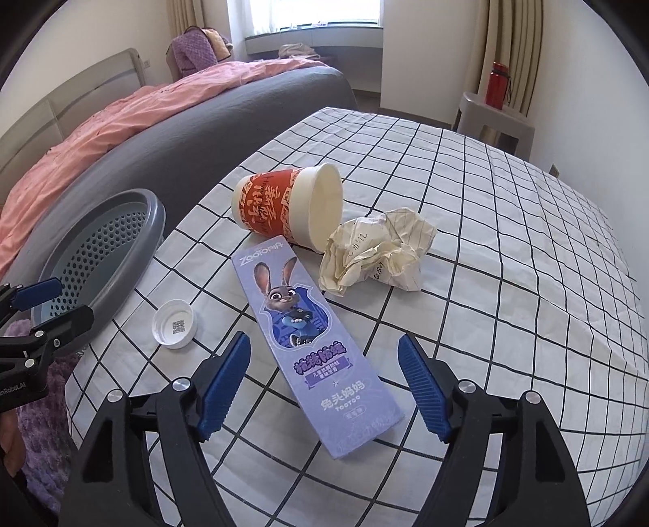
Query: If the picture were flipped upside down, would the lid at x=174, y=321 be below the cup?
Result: no
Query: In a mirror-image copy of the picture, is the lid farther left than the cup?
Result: no
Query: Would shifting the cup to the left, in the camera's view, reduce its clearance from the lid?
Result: yes
